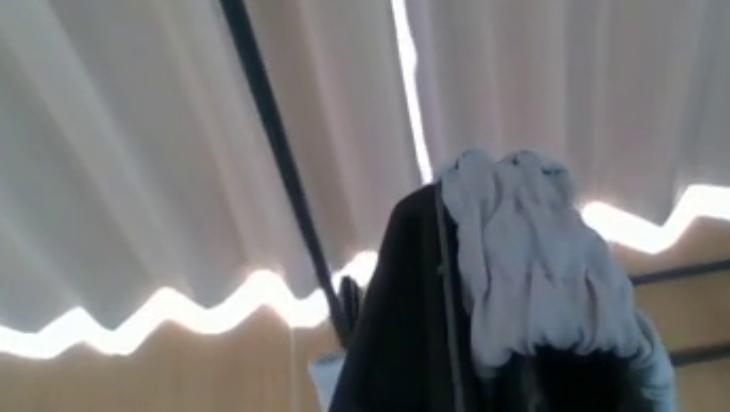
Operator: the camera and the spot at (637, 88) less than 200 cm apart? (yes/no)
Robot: Yes
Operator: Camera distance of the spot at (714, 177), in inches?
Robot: Approximately 47.4 in
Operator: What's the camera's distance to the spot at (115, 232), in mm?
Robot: Approximately 1216 mm
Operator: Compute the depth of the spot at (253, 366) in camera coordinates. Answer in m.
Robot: Approximately 1.225 m
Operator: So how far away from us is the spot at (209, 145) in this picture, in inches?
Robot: Approximately 42.5 in
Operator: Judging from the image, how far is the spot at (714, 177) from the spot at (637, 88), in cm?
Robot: Approximately 29.5 cm
